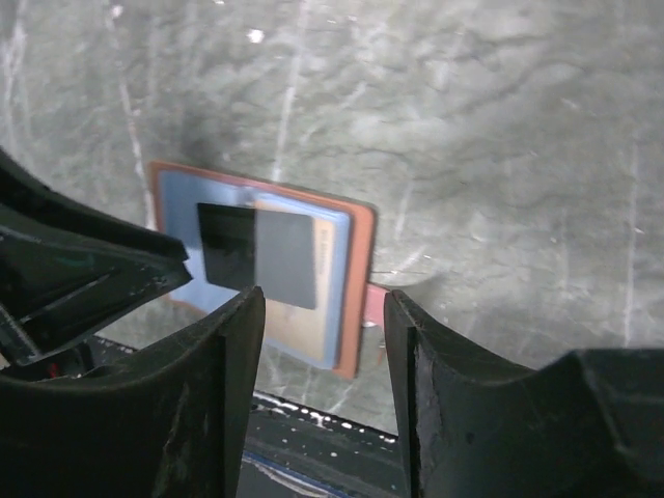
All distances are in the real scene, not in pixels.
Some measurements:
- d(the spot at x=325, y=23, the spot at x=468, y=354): 17 cm
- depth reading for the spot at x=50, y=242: 19 cm
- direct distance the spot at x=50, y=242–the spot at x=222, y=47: 13 cm
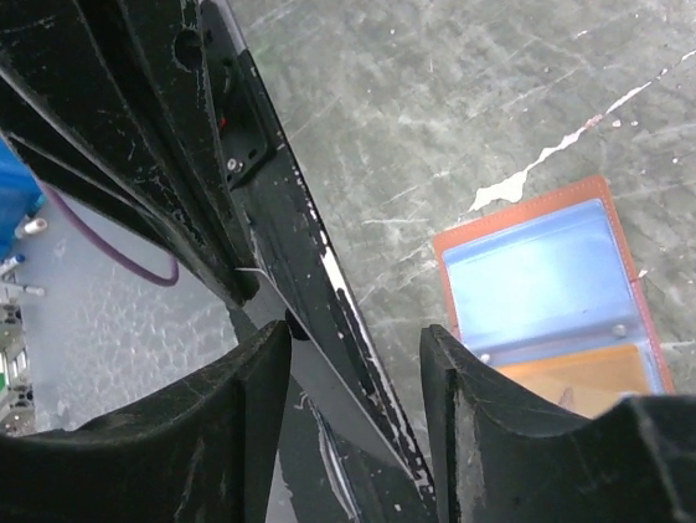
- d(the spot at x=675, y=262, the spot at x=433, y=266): 13 cm
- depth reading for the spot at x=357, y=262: 35 cm
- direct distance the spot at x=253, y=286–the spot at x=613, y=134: 21 cm
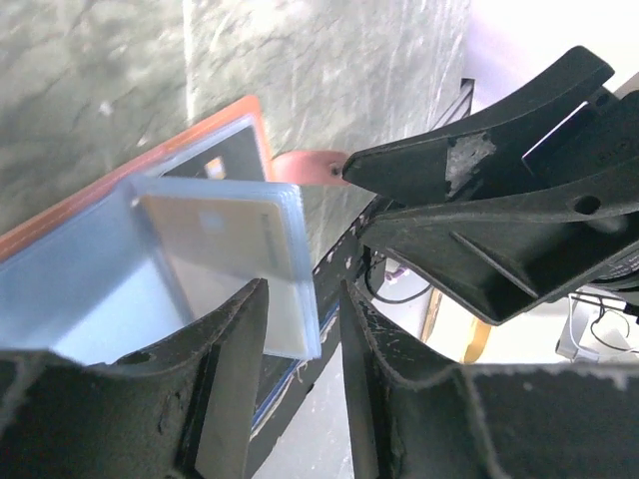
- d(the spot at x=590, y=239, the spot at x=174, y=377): 16 cm
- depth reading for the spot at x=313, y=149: 25 cm
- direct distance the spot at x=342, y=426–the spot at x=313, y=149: 36 cm
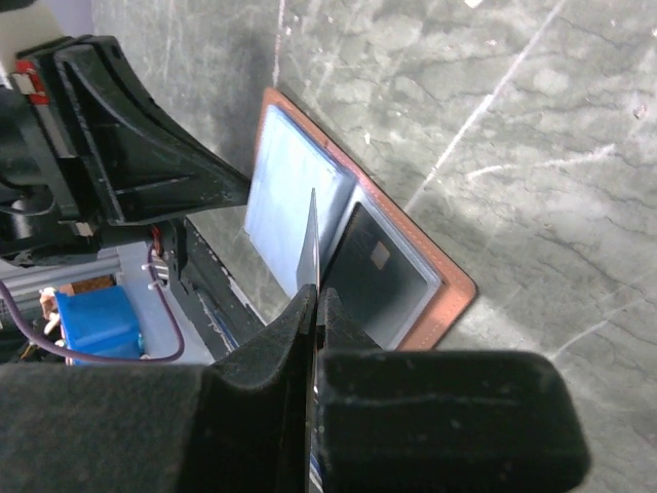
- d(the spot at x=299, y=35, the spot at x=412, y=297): 14 cm
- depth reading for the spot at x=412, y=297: 17 cm
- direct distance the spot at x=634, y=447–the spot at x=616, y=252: 6 cm
